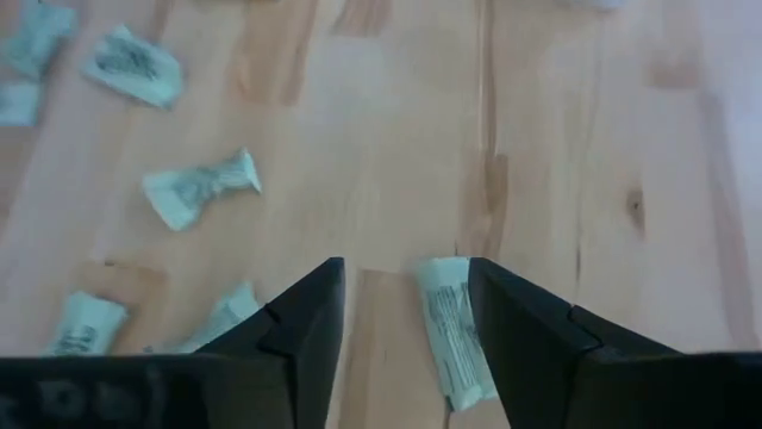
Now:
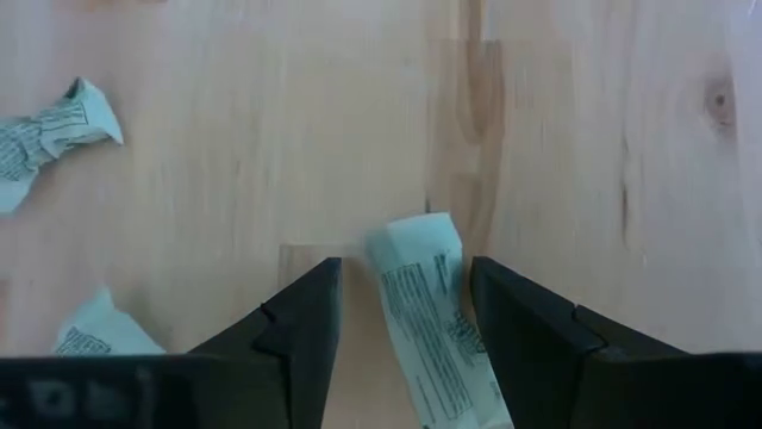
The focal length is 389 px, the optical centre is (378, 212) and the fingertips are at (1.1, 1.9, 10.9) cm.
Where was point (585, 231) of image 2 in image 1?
[554, 277]
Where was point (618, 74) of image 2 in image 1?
[577, 182]
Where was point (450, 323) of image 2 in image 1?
[469, 325]
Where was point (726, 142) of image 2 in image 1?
[639, 231]
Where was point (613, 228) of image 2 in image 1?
[571, 277]
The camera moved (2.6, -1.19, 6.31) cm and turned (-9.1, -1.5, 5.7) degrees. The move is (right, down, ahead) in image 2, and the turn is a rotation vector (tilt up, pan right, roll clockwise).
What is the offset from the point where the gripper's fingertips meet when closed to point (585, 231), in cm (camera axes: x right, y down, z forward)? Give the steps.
Match in image 1: (554, 277)
Lens distortion: small
With the camera's turn undone = (554, 277) rotated by (9.1, 1.5, -5.7) degrees = (567, 197)
Shift in y = 197 − 231 = -34 px
Pixels from centre = 197 − 212 = -15 px
Depth = (focal length × move down − pixels from centre × move ahead) / shift = (389 × (-1.19) − (-15) × 6.31) / (-34) = (-462.91 − (-94.65)) / (-34) = -368.26 / (-34) = 10.8 cm
Right of the camera = (x − centre x) × depth / focal length = (585 − 378) × 10.8 / 389 = 5.7 cm
Down from the camera = (y − centre y) × depth / focal length = (231 − 212) × 10.8 / 389 = 0.5 cm
Offset = (right, down, depth) − fingertips = (5.7, 0.5, 10.8) − (1.1, 1.9, 10.9) = (4.6, -1.4, -0.1) cm
Would the fingertips close on that exact spot? maybe
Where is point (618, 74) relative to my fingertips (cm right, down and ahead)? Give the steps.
Match in image 1: (577, 182)
Lens distortion: small
With the camera's turn undone = (577, 182) rotated by (9.1, 1.5, -5.7) degrees = (589, 96)
Shift in x = 589 − 618 = -29 px
Pixels from centre = 589 − 378 = 211 px
Depth = (focal length × move right − pixels from centre × move ahead) / shift = (389 × 2.6 − 211 × 6.31) / (-29) = (1011.4 − 1331.41) / (-29) = -320.01 / (-29) = 11.0 cm
Right of the camera = (x − centre x) × depth / focal length = (618 − 378) × 11.0 / 389 = 6.8 cm
Down from the camera = (y − centre y) × depth / focal length = (74 − 212) × 11.0 / 389 = -3.9 cm
Offset = (right, down, depth) − fingertips = (6.8, -3.9, 11.0) − (1.1, 1.9, 10.9) = (5.7, -5.8, 0.1) cm
Would the fingertips close on that exact spot? no
